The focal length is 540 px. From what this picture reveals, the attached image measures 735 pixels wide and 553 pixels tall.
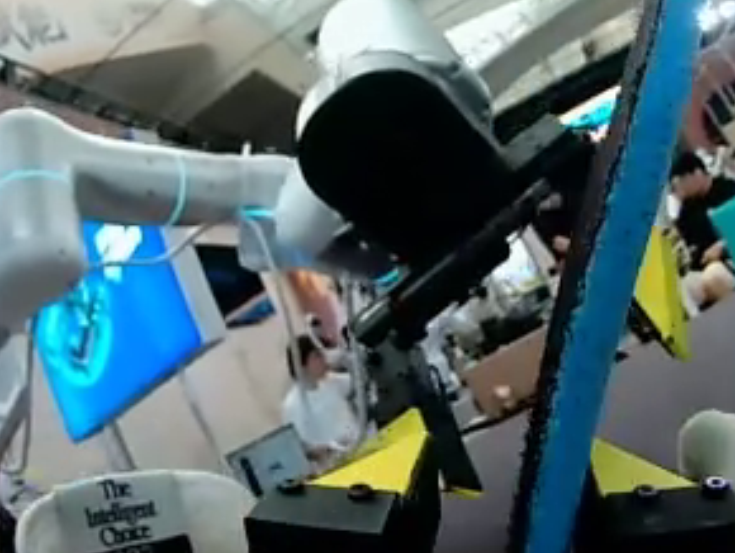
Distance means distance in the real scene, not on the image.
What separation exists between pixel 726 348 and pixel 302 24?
5.504 metres

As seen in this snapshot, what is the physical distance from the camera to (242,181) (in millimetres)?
591

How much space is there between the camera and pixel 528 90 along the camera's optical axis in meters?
6.384

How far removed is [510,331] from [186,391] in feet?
6.286

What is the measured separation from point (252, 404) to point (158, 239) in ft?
8.550

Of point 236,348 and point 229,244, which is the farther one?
point 229,244

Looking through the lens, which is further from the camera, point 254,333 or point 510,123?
point 510,123

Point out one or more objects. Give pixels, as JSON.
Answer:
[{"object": "insole", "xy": [609, 204]}]

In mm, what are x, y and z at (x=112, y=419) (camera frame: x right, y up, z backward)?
(-907, -490, -1665)

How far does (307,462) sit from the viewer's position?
2.689m

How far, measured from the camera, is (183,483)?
0.460 ft

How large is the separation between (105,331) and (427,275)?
1.577m

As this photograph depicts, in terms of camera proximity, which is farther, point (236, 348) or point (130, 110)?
point (130, 110)

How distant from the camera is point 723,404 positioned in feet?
1.196

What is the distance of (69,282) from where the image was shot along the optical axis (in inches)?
18.49

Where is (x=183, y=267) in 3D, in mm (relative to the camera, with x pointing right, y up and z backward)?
(-500, 17, -1384)

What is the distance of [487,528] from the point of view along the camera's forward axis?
432 millimetres

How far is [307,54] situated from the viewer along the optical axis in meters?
5.480
